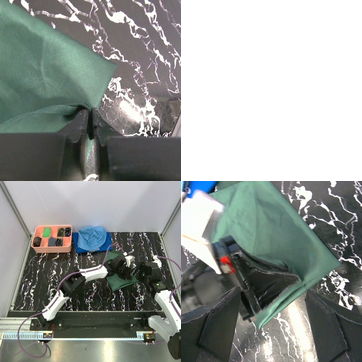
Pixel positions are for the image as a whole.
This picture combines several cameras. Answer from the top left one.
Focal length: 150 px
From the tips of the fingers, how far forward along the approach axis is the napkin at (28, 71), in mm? 33 millimetres.
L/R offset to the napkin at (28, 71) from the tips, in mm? 66 millimetres to the left.
